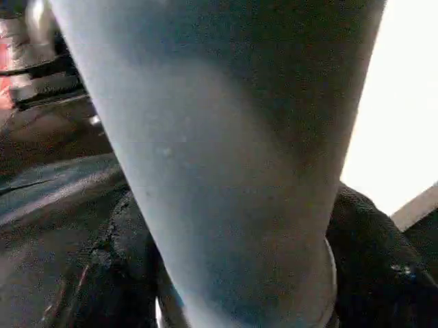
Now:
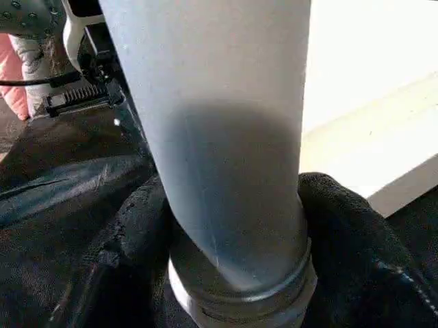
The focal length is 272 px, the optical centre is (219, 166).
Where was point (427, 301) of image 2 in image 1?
on the gripper
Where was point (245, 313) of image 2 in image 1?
out of view
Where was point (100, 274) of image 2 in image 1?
on the gripper
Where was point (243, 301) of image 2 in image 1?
out of view
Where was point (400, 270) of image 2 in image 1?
on the gripper
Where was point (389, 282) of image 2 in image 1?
on the gripper
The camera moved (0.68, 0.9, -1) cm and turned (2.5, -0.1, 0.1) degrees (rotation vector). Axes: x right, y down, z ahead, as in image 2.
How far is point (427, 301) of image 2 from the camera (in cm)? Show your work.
Same point in image 1: it moves with the camera, so can't triangulate
Depth by eye: about 5.1 cm
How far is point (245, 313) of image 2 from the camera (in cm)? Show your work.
Same point in image 1: out of view, so can't triangulate
Depth by eye: about 8.1 cm
